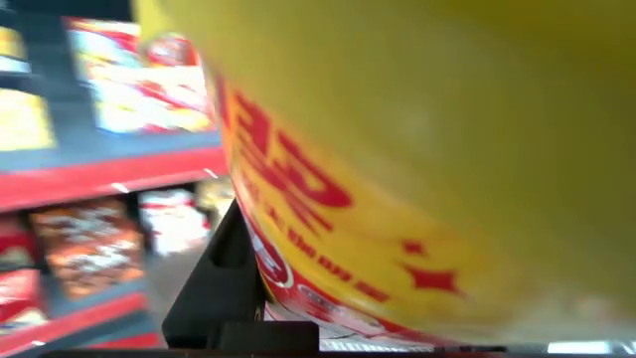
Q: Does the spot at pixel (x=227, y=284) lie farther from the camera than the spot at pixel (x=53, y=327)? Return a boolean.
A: false
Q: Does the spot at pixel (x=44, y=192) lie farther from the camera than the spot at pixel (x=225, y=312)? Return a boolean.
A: true
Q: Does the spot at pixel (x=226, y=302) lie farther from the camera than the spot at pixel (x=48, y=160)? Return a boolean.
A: false
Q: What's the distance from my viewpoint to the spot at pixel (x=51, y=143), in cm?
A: 41.3 centimeters
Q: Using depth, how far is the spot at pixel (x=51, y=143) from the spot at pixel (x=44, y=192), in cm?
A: 6.4 centimeters
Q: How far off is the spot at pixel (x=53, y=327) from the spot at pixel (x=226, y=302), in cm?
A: 72.4 centimeters
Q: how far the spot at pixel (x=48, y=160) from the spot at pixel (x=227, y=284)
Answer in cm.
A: 45.1 centimeters
